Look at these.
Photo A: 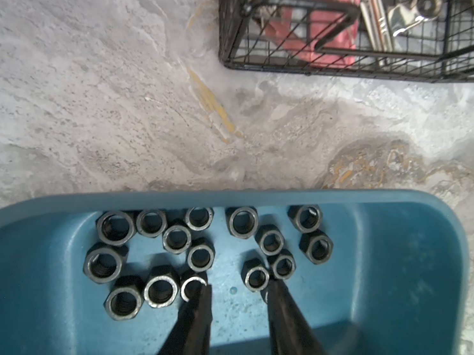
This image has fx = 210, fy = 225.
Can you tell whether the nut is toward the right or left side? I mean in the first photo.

Right

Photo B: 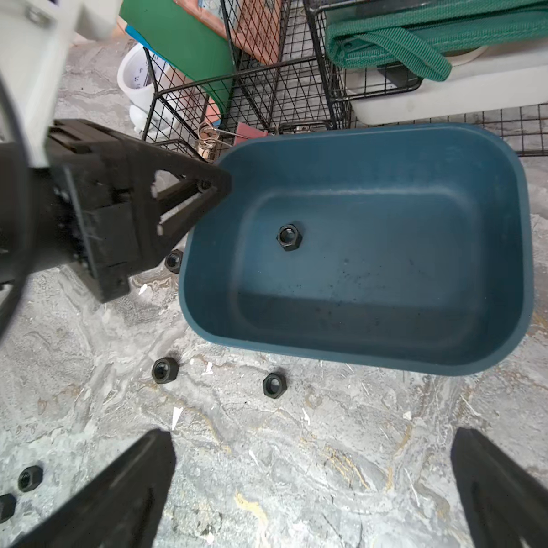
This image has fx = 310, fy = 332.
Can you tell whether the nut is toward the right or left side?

Left

